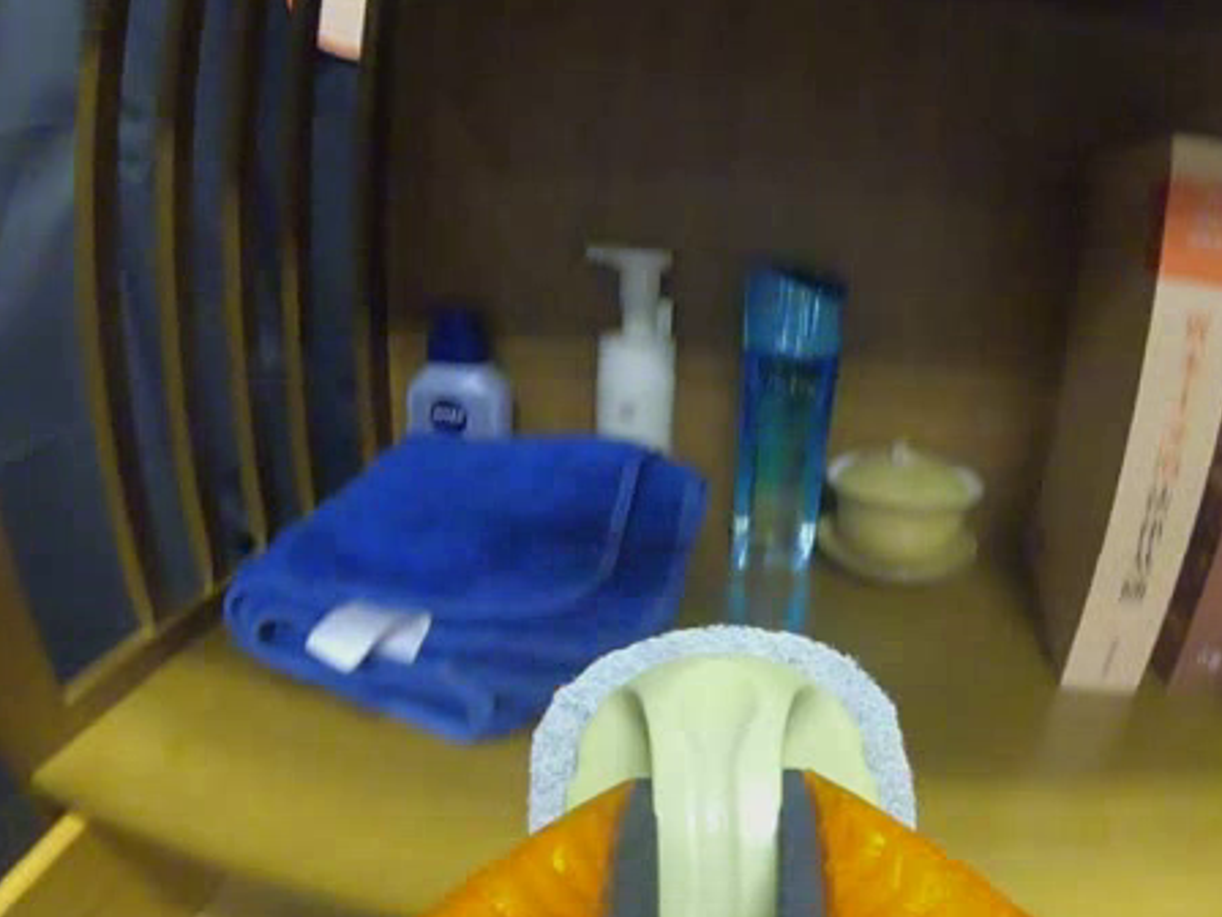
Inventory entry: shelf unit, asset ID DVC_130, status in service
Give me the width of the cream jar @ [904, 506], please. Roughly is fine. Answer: 9 cm
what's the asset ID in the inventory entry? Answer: The asset ID is DVC_130.
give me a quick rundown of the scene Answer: A gripper with orange fingers is holding a pale green tool in front of a wooden shelf. On the shelf are a folded cloth, a few bottles, a small lidded bowl and some upright books. There are wooden slats on the left and a dark panel at the back.
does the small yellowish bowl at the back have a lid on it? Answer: Yes, it has a lid with a small knob on top.
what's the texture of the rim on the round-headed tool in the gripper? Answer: rough, speckled grey-white
